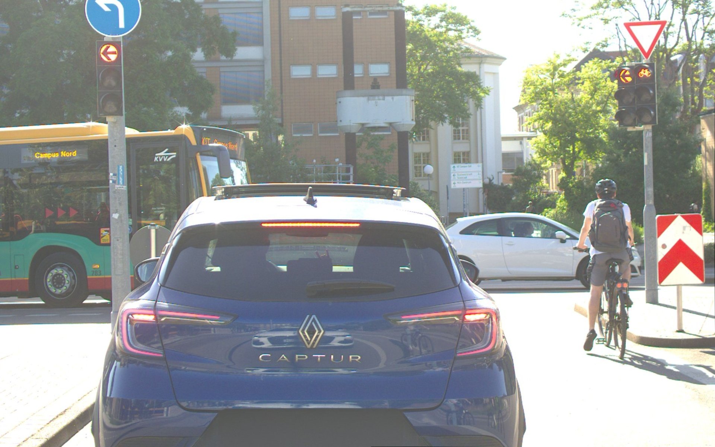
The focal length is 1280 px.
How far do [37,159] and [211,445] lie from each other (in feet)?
56.8

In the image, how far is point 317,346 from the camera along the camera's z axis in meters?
4.78

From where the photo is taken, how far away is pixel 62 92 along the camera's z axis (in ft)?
167

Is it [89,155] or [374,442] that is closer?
[374,442]

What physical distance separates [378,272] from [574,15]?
6523cm

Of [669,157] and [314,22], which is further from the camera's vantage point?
[314,22]

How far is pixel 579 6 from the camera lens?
68.7 m

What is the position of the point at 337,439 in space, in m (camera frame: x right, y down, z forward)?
(-0.07, 0.84, 4.90)

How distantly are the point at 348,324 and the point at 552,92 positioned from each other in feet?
247

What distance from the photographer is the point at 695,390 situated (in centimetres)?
1043

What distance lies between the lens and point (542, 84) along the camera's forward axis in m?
79.1

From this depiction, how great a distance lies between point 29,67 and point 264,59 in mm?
29508

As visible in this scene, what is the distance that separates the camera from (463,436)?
4.89 meters

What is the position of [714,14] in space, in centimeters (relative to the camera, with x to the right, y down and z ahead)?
(1856, -1045, 6580)

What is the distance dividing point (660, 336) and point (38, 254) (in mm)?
11830

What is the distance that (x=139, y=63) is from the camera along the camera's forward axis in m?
62.5

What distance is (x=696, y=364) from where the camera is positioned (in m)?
12.0

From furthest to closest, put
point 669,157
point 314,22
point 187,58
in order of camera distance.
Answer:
point 314,22, point 187,58, point 669,157

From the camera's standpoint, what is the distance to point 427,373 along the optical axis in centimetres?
491

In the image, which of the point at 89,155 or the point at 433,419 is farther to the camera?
the point at 89,155

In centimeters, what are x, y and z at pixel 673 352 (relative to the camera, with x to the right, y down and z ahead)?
(333, 138, 1331)

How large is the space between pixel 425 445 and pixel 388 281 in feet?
2.10

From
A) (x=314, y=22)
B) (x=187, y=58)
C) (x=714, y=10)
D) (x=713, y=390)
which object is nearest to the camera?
(x=713, y=390)
